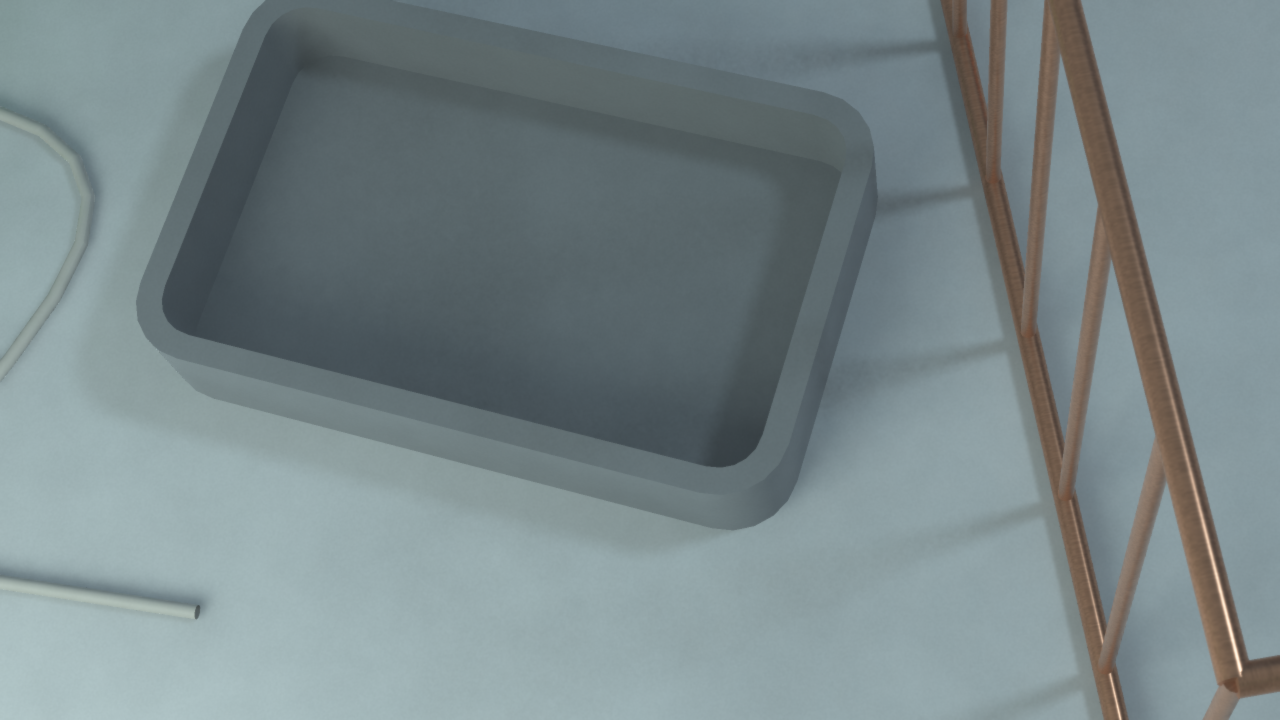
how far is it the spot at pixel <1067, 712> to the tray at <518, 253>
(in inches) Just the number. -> 7.6
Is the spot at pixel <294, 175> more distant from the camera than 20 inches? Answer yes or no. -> Yes
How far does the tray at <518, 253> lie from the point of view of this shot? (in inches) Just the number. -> 24.3
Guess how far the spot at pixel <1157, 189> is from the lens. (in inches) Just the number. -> 23.8
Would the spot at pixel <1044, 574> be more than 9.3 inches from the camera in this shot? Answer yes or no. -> Yes
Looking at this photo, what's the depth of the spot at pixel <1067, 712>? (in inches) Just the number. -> 21.9
